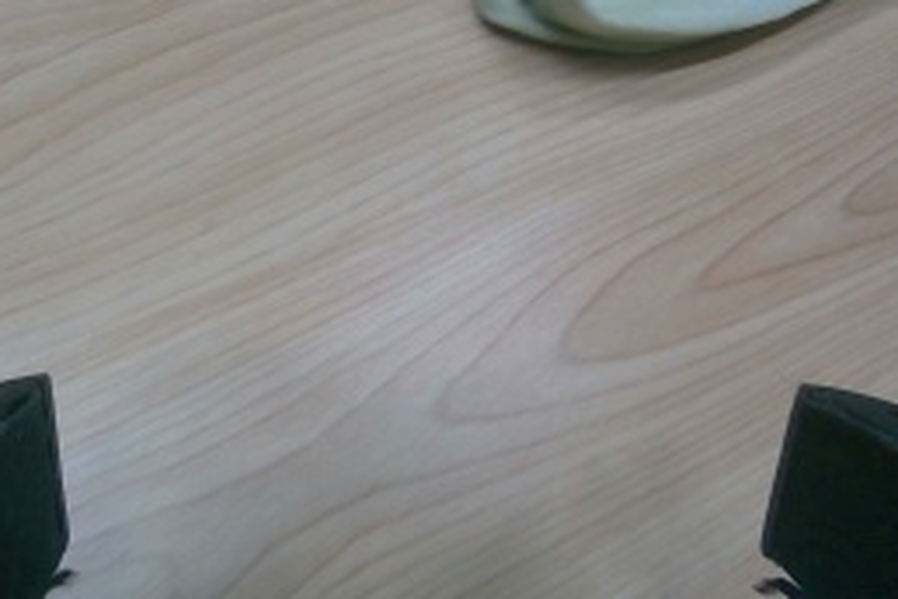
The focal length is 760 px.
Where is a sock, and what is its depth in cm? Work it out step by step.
Pixel: (666, 5)
Opposite edges: (475, 12), (798, 12)
Span in pixels = 798 - 475 = 323 px
True span ~ 9.2 cm
Distance from the camera = focal length * true span / span in pixels = 760 * 9.2 / 323 = 21.6 cm
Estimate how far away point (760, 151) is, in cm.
18.4
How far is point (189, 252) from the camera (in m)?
0.153
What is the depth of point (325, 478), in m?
0.129
